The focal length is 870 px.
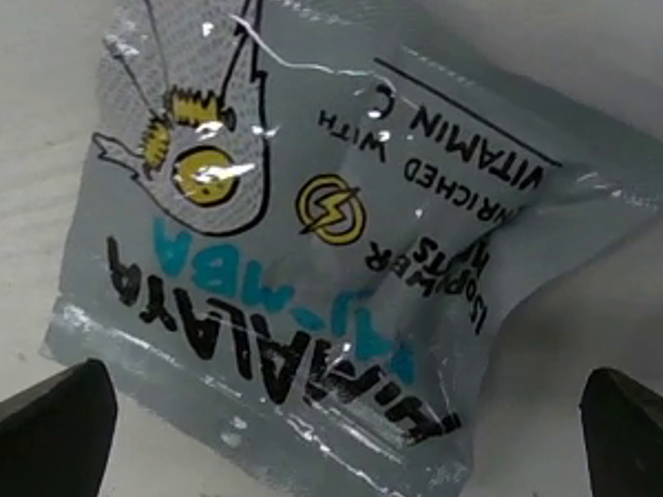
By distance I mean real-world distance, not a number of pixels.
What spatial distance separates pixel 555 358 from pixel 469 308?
0.083 ft

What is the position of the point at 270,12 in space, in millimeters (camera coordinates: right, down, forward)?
(-9, -35, 132)

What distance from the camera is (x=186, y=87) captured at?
0.142 m

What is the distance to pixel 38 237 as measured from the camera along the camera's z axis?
0.175 m

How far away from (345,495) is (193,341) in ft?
0.143

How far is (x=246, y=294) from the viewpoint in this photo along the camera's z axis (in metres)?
0.160

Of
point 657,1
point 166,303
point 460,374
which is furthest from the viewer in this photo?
point 166,303

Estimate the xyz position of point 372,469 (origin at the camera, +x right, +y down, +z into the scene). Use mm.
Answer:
(8, 43, 168)

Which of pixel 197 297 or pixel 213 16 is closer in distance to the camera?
pixel 213 16

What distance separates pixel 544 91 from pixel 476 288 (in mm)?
32

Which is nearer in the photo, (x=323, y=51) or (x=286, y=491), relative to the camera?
(x=323, y=51)

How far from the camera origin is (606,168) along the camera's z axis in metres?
0.122

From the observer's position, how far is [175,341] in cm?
17.5

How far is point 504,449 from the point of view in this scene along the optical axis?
16.7 centimetres

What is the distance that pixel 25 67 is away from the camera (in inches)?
6.13

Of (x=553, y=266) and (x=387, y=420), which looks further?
(x=387, y=420)

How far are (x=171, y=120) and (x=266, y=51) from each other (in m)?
0.023

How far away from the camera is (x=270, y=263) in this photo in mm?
153

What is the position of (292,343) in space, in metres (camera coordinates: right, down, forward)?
(-0.007, 0.018, 0.163)

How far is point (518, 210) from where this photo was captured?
0.129 meters

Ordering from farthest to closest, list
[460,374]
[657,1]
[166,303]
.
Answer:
[166,303]
[460,374]
[657,1]

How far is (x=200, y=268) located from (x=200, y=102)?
0.032 meters

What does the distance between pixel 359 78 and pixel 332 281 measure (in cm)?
3.6
